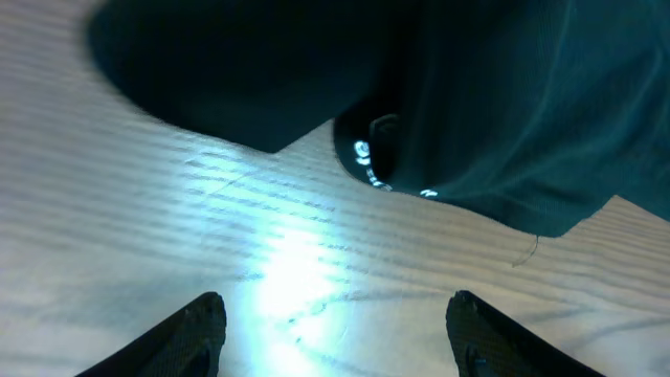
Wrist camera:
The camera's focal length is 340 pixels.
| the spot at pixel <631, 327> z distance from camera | 244 mm |
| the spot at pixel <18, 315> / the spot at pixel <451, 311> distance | 208 mm |
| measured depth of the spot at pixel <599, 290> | 224 mm |
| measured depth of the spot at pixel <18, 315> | 169 mm |
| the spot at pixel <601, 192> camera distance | 172 mm |
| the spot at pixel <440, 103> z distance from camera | 138 mm |
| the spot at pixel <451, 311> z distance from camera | 94 mm |
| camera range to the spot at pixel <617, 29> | 144 mm |
